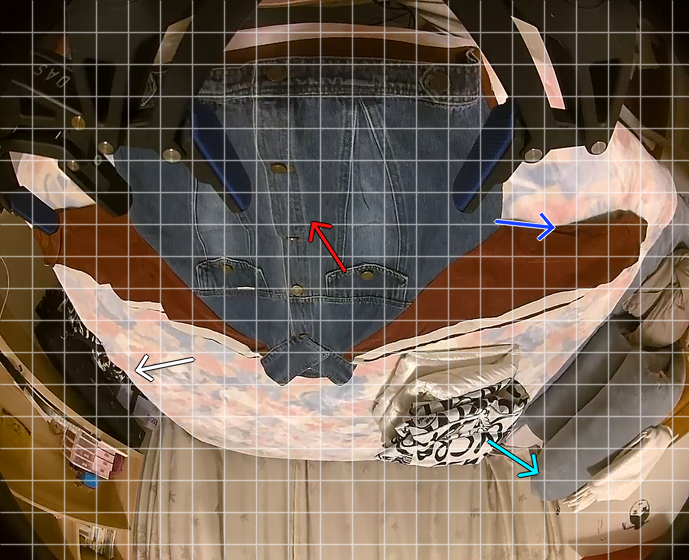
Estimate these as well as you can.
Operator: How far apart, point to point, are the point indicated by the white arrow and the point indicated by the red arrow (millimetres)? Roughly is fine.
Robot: 935 millimeters.
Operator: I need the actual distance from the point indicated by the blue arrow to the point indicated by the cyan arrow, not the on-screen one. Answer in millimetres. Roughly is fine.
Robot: 902 millimeters.
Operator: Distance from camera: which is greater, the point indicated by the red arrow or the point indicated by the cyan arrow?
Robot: The point indicated by the cyan arrow.
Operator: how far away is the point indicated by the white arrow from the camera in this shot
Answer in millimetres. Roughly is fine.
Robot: 740 millimeters.
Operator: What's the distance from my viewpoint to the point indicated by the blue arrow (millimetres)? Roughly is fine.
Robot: 348 millimeters.
